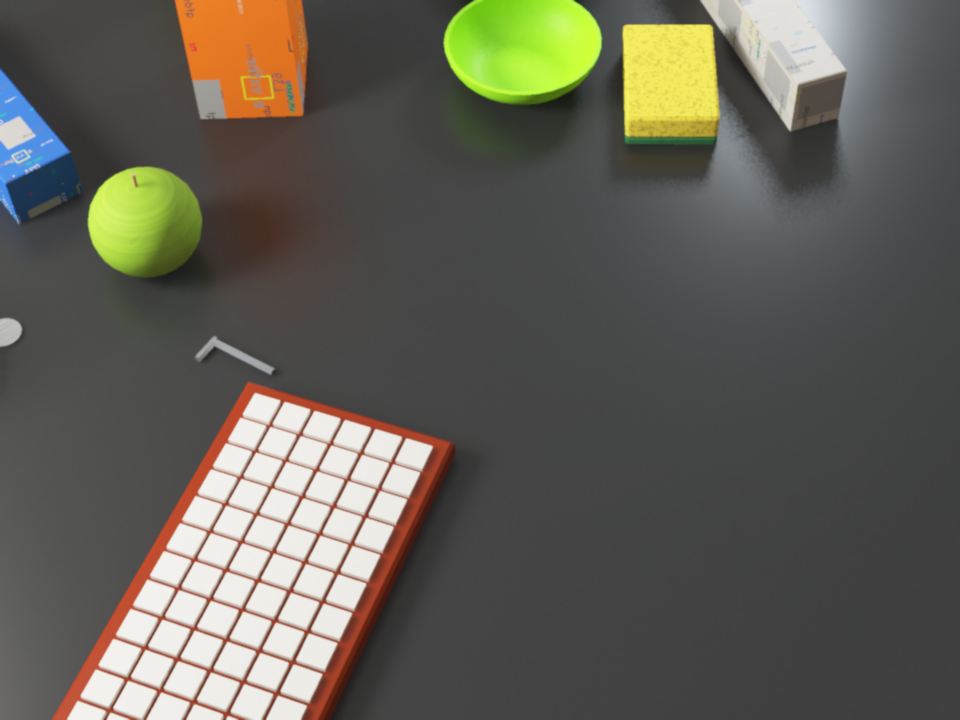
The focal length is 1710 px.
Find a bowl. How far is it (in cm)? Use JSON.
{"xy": [522, 48], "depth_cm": 118.7}
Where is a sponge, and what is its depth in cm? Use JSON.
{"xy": [670, 84], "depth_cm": 113.1}
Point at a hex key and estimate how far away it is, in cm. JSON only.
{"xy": [234, 353], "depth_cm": 102.7}
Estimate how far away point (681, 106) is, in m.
1.118
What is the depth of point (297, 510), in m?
0.940
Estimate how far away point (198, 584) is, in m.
0.913
